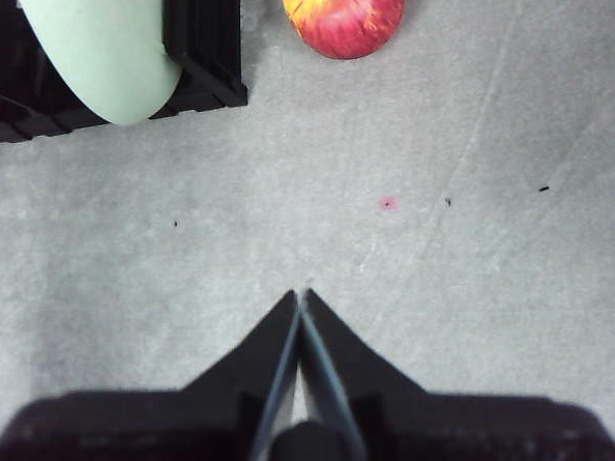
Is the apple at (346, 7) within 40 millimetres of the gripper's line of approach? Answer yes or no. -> no
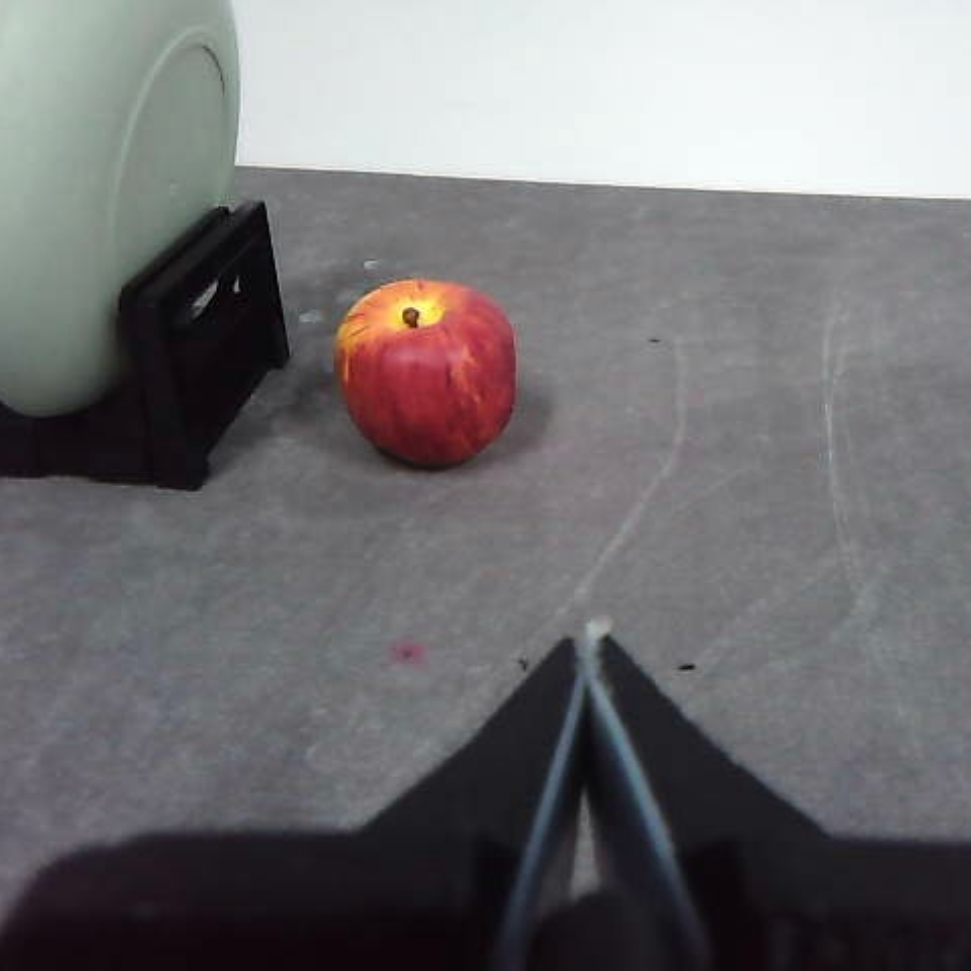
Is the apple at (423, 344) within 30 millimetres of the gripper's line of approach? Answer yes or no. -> no
